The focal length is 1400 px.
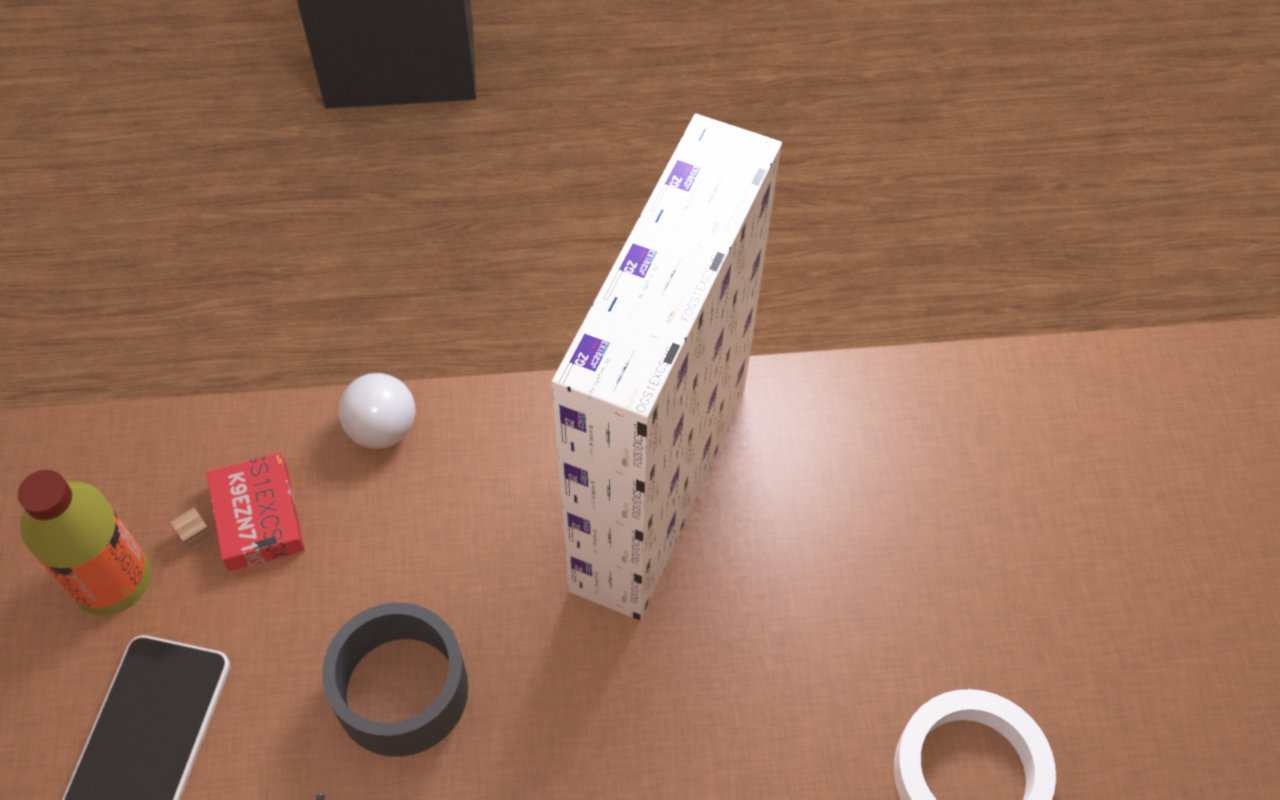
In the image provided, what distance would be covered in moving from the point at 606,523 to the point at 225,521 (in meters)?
0.307

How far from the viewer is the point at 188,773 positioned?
37.00 inches

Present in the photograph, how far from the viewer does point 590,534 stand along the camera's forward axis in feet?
2.992

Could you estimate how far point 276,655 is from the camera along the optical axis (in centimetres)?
98.7

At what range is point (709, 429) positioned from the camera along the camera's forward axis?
3.256 ft

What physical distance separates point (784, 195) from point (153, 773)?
160.7 cm

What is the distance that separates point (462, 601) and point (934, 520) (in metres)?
0.355

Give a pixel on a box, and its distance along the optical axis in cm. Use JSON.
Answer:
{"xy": [254, 511], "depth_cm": 102.0}

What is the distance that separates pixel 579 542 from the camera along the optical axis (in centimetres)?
93.0

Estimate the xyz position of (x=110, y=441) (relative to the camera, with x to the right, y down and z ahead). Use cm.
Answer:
(-40.6, 3.2, 107.3)

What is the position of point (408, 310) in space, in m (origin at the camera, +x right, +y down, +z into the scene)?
(-0.363, -0.140, 2.195)

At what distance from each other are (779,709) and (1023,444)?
0.290 metres

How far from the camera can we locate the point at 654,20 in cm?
252.1

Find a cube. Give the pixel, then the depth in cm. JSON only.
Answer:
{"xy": [192, 529], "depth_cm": 101.5}

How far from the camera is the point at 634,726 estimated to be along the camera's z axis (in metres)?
0.964

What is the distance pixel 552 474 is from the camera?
1.063 m

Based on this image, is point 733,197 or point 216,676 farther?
point 216,676

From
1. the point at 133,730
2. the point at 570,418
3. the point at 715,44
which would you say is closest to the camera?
the point at 570,418

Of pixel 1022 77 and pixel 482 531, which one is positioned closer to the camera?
pixel 482 531
